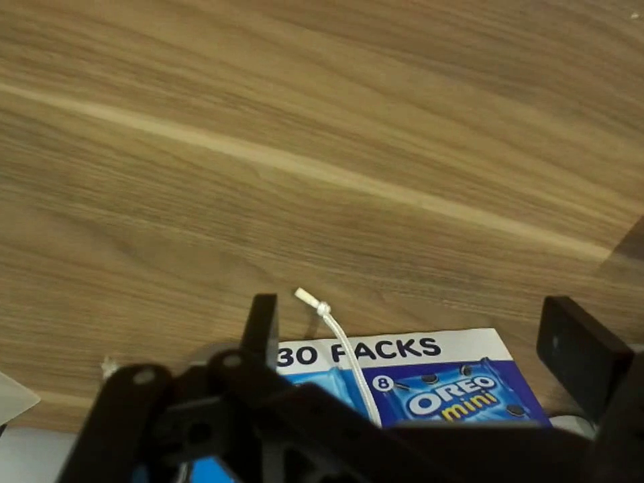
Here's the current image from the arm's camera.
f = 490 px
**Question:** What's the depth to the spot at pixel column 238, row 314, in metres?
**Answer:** 0.389

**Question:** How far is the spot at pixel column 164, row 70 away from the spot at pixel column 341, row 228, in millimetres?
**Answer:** 153

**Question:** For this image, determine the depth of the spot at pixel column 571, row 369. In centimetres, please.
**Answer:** 14.2

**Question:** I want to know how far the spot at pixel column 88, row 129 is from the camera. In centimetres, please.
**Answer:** 30.4

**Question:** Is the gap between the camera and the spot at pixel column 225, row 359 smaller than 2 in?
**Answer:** No

